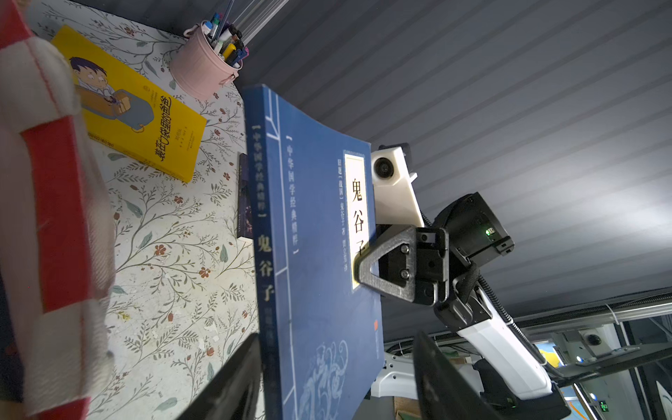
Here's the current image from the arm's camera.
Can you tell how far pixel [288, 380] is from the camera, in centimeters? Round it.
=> Pixel [288, 380] sits 10 centimeters from the camera.
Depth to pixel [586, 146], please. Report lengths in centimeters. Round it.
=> The camera is separated from pixel [586, 146] by 50 centimeters.
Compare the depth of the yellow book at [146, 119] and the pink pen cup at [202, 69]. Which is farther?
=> In terms of distance to the camera, between the yellow book at [146, 119] and the pink pen cup at [202, 69] the larger belongs to the pink pen cup.
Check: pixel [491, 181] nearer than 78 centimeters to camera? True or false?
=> true
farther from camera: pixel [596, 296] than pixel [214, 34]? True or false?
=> true
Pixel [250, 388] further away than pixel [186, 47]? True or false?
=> false
